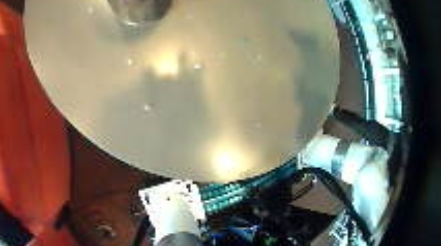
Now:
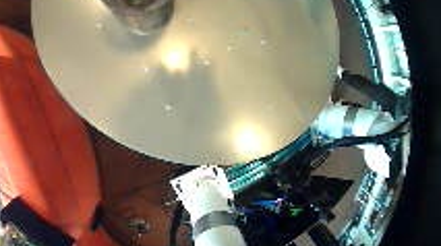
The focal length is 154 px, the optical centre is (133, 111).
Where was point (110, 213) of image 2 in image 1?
[77, 215]
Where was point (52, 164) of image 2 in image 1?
[23, 153]
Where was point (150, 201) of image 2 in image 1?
[119, 208]
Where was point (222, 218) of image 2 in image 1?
[189, 240]
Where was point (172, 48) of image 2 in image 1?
[163, 45]
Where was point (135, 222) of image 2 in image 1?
[102, 227]
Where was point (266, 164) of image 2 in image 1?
[245, 187]
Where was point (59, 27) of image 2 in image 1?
[50, 7]
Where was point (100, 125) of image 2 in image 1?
[71, 115]
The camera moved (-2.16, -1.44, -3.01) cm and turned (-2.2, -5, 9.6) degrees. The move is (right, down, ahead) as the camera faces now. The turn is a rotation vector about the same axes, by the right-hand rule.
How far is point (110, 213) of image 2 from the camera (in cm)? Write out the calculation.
Same point in image 1: (77, 215)
Lens distortion: too large to triangulate
Estimated depth ≈ 123.6 cm
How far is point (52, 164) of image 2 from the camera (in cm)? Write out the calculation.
Same point in image 1: (23, 153)
Lens distortion: too large to triangulate
Estimated depth ≈ 71.1 cm
